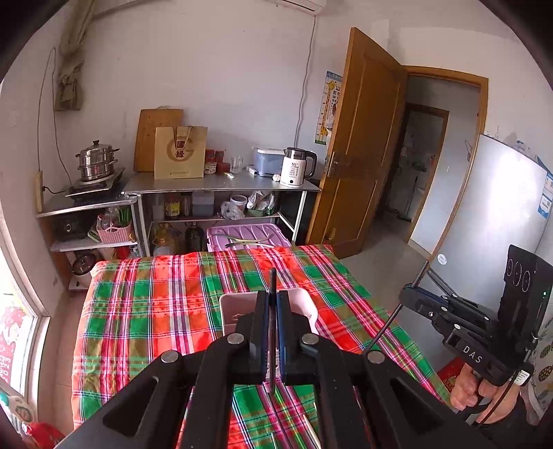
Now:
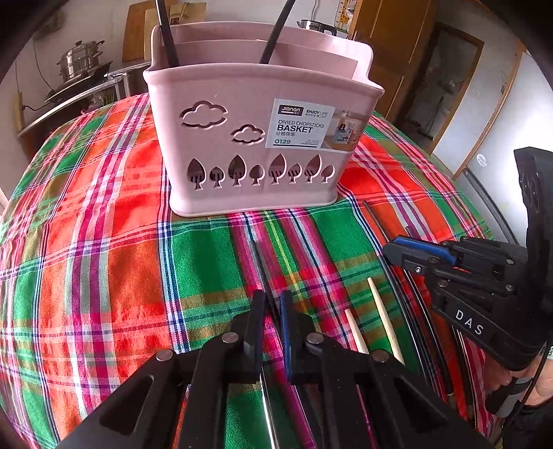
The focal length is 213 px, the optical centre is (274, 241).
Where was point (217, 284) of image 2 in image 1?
[254, 409]
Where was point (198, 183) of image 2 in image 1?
hidden
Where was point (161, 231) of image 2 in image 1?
hidden
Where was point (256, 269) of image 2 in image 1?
[268, 403]
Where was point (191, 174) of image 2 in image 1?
hidden
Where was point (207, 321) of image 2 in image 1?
[253, 421]
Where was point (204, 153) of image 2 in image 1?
hidden
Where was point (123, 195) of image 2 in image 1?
hidden
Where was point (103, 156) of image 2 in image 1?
[171, 335]
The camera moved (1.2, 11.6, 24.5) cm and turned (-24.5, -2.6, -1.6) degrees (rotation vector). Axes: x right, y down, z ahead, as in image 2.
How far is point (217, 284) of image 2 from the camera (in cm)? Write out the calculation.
Same point in image 1: (254, 409)
Lens distortion: too large to triangulate
Depth ≈ 12.8 cm
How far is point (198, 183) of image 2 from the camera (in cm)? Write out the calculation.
Same point in image 1: hidden, so can't triangulate
Depth ≈ 13.8 cm
